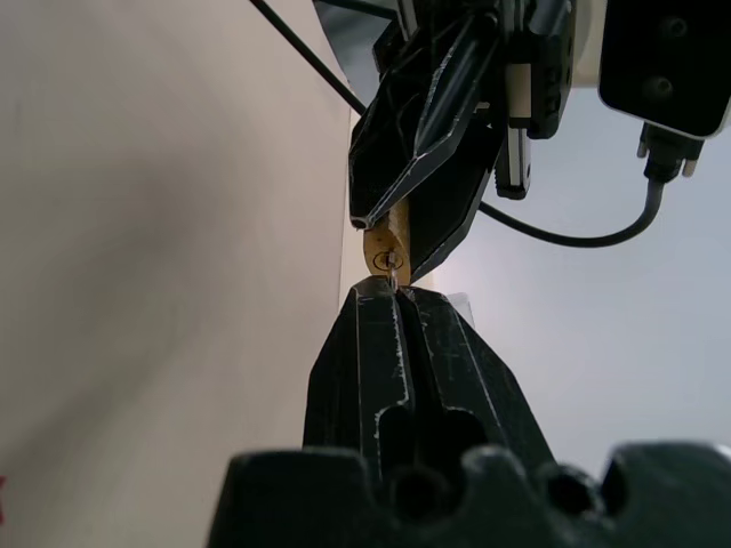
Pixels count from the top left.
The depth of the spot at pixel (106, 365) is 164 mm.
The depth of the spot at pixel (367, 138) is 109 mm.
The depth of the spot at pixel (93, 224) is 168 mm.
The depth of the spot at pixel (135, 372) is 177 mm.
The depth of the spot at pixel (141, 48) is 204 mm.
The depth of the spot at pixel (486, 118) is 147 mm.
